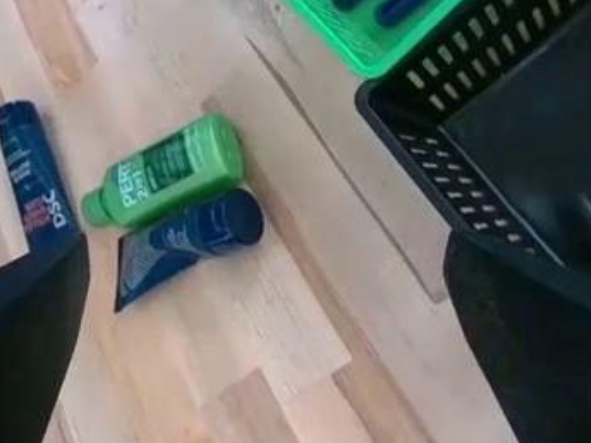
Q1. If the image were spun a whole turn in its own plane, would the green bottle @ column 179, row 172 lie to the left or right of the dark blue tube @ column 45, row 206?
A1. right

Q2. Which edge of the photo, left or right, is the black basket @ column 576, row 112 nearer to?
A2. right

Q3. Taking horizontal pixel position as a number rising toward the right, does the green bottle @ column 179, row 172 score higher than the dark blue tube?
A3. yes

